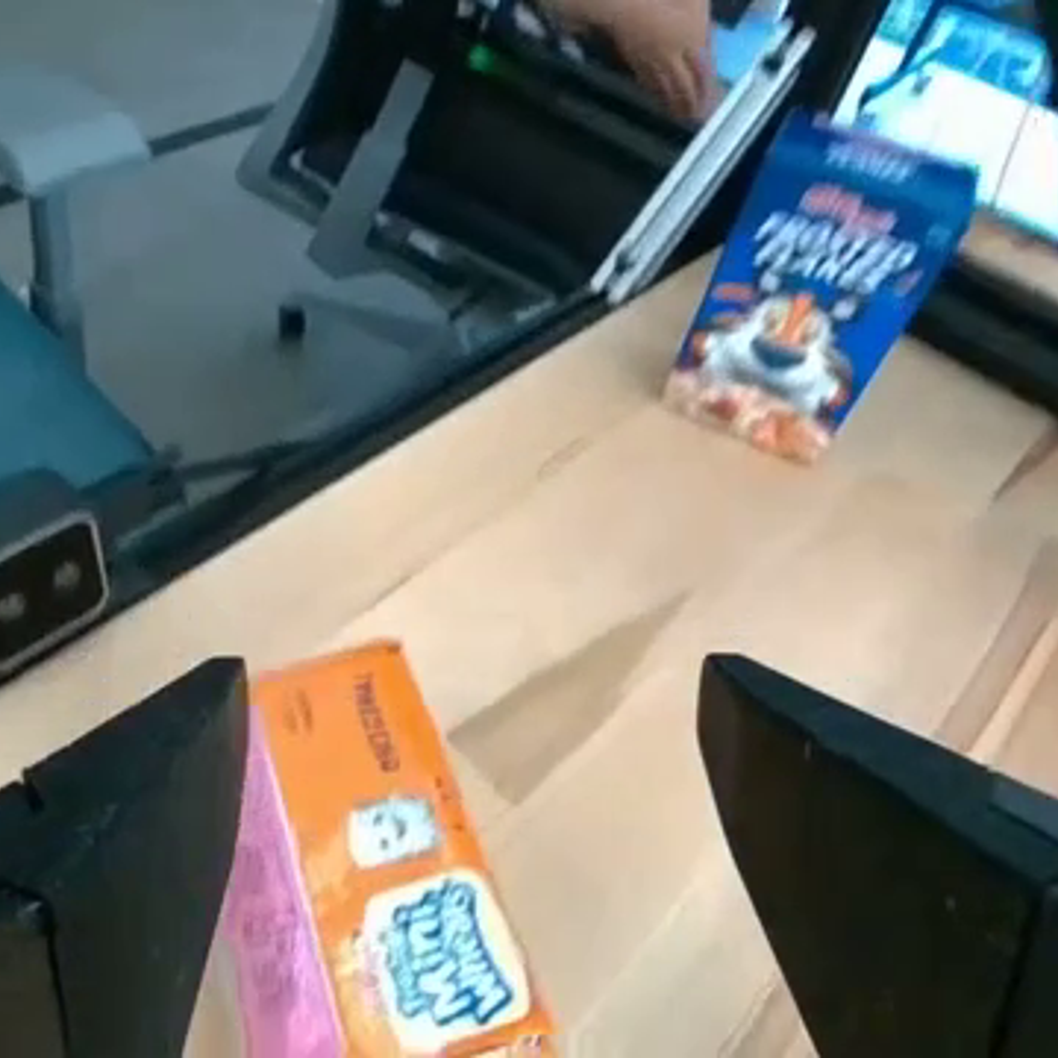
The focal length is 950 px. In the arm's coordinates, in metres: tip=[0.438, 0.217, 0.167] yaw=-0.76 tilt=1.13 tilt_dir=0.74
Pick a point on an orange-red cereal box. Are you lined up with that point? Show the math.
Orange-red cereal box: at (380, 959)
Going straight down, the gripper lands at: (413, 871)
Offset right in the picture ≈ -0.005 m
Offset up in the picture ≈ -0.013 m
Picture right, in the arm's axes = (cos(yaw), sin(yaw)) = (cos(-0.76), sin(-0.76)) = (0.725, -0.689)
Picture up, in the arm's axes = (-sin(yaw), cos(yaw)) = (0.689, 0.725)
Move = offset right · picture right + offset up · picture up = -0.005 · (0.725, -0.689) + (-0.013) · (0.689, 0.725) = (-0.013, -0.006) m
Goal = tip + move = (0.438, 0.217) + (-0.013, -0.006) = (0.425, 0.211) m
Length of the move = √((-0.013)² + (-0.006)²) = 0.014 m
Lined up (within 0.02 m)? 0.014 < 0.02, so yes
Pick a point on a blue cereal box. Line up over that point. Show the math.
Blue cereal box: at (856, 210)
Going straight down, the gripper lands at: (413, 871)
Offset right in the picture ≈ 0.164 m
Offset up in the picture ≈ 0.254 m
Picture right, in the arm's axes = (cos(yaw), sin(yaw)) = (cos(-0.76), sin(-0.76)) = (0.725, -0.689)
Picture up, in the arm's axes = (-sin(yaw), cos(yaw)) = (0.689, 0.725)
Move = offset right · picture right + offset up · picture up = 0.164 · (0.725, -0.689) + 0.254 · (0.689, 0.725) = (0.294, 0.071) m
Goal = tip + move = (0.438, 0.217) + (0.294, 0.071) = (0.732, 0.288) m
Length of the move = √(0.294² + 0.071²) = 0.302 m
Lined up already (within 0.02 m)? 0.302 ≥ 0.02, so no
